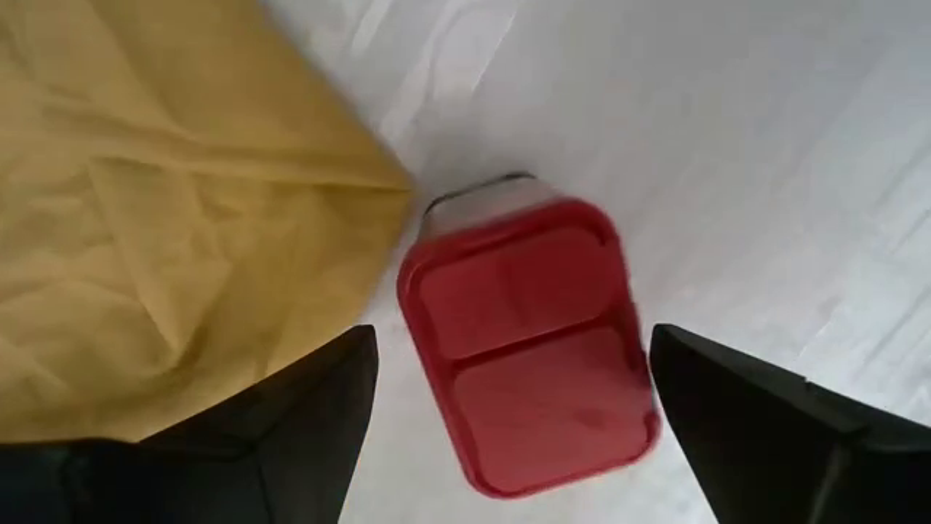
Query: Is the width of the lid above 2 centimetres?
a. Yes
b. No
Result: a
